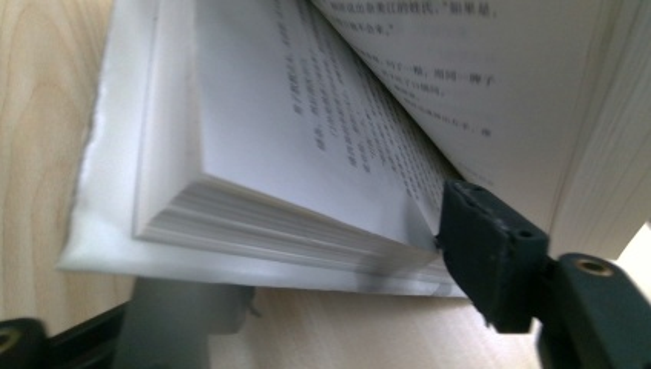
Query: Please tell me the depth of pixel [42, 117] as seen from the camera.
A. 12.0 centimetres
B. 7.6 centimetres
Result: A
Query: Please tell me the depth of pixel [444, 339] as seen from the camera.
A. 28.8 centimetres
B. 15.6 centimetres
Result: B
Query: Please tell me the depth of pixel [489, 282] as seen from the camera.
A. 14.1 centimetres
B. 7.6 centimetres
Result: B
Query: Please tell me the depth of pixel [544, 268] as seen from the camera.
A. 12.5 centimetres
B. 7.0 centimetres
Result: B
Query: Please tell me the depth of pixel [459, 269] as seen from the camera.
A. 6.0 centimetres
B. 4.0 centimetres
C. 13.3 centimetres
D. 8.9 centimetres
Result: D
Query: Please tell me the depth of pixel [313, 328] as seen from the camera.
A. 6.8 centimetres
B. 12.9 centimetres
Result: B
